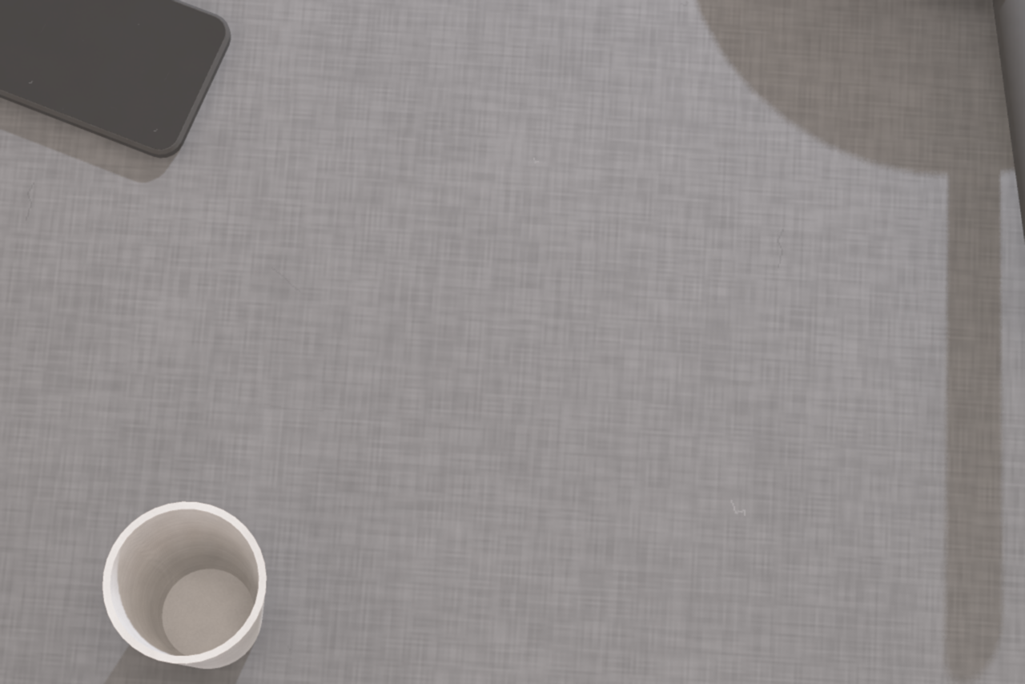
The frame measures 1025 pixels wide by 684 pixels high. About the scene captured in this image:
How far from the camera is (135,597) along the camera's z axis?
1.064 meters

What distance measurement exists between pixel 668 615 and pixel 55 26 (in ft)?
1.329

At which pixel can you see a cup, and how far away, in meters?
(186, 585), 1.110 meters

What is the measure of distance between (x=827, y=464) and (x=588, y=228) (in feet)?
0.517

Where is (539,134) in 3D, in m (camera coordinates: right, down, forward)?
(0.013, -0.099, 1.173)

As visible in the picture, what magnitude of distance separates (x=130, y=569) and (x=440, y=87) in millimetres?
285

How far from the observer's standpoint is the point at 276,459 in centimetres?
113.0

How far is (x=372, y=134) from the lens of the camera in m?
1.173

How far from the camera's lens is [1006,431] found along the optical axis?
1134 mm

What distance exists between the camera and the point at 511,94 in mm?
1179

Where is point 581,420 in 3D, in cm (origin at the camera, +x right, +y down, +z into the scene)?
(3.2, 3.6, 113.5)

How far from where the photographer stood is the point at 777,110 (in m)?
1.177

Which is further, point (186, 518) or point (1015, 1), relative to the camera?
point (1015, 1)

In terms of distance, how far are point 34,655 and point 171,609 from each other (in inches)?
2.57

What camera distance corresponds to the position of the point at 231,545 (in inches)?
41.97

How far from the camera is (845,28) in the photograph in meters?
1.188

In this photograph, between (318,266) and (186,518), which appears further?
(318,266)
